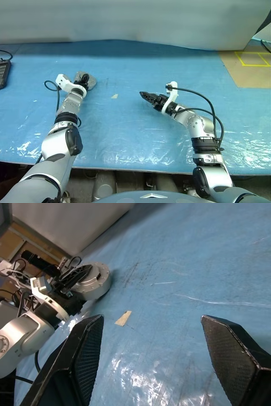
> Looking at this photo, is the round silver-grey metal assembly located at (93, 283) or the point at (211, 389) farther from where the picture was taken?
round silver-grey metal assembly located at (93, 283)
> depth of the point at (77, 289)
In centimetres, please. A rough figure will do. Leave out the unit.
32
> what is distance of the point at (128, 345) to the camera
In centimetres, please. A rough figure will do. Leave out the unit.
20
> Compare the point at (184, 233) with the point at (125, 254): which one is closer to the camera?
point at (184, 233)
